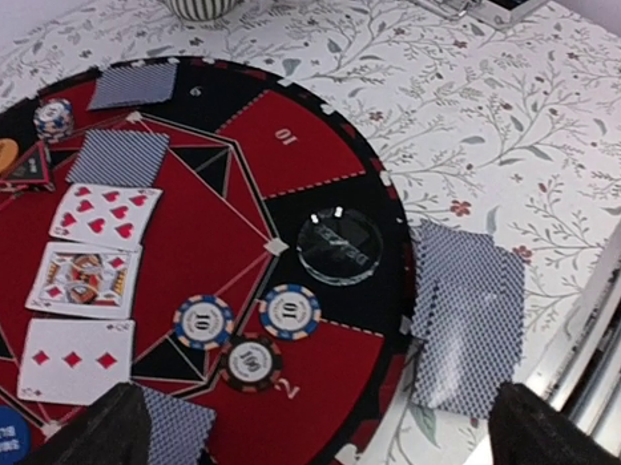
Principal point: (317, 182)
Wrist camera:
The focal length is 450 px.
Question: vector from the fingertips to the blue disc, camera axes (x right, y down, z forward), in inches?
Answer: (-8.2, 4.6, 4.7)

Question: Starting at the gripper's fingertips, how far do you go along each camera axis (x right, y down, z forward) to get to the loose deck? Answer in inches as x, y, z.
Answer: (3.9, 1.2, 7.2)

